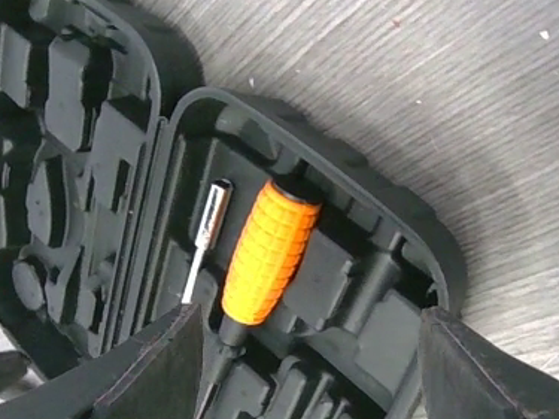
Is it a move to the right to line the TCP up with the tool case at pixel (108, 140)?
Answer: no
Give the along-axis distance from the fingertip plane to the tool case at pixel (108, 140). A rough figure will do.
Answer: 14 cm in the pointing direction.
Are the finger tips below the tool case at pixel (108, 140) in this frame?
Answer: Yes.
